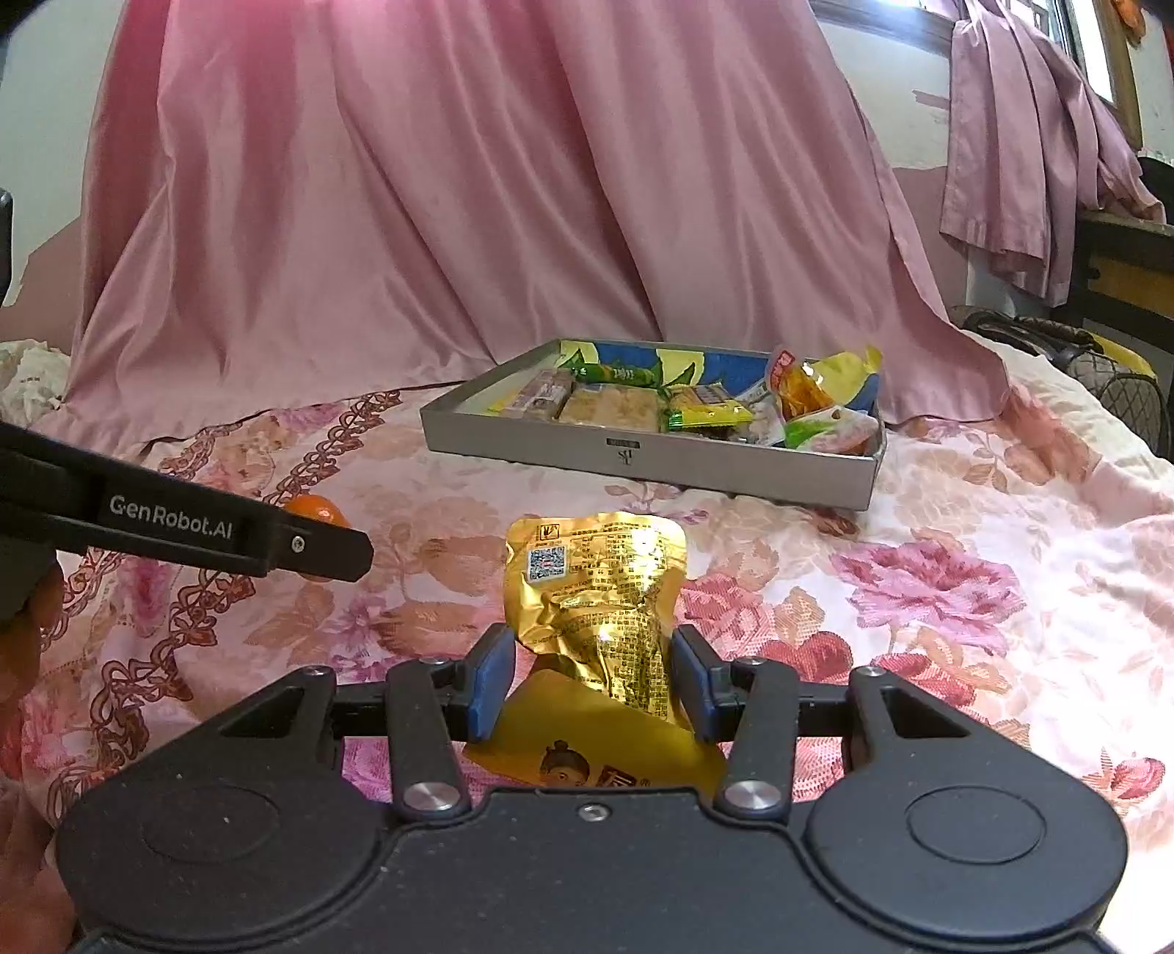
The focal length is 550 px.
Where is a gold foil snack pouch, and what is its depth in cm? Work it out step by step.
Location: (593, 588)
Edges: (505, 607), (672, 618)
Span in pixels = sqrt((672 - 505)**2 + (618 - 607)**2) = 167 px
True span ~ 4.7 cm
Distance from the camera = focal length * true span / span in pixels = 550 * 4.7 / 167 = 15.5 cm
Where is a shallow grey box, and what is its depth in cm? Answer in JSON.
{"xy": [458, 425], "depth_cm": 42.0}
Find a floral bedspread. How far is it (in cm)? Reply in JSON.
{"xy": [1004, 571], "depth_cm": 26.0}
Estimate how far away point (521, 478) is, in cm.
39.1
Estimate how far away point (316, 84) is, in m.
0.502
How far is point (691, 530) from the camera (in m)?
0.323
